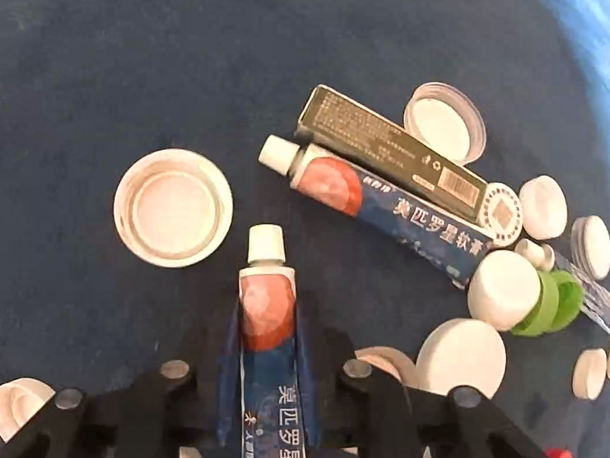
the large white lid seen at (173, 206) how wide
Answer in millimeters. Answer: Roughly 41 millimeters.
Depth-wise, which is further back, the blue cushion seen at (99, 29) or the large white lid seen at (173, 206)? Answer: The blue cushion.
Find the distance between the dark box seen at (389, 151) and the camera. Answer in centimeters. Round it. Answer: Maybe 13 centimeters.
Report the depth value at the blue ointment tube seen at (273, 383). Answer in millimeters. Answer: It's about 99 millimeters away.
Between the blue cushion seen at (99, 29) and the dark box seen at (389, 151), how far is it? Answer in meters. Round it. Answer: Somewhere around 0.14 meters.
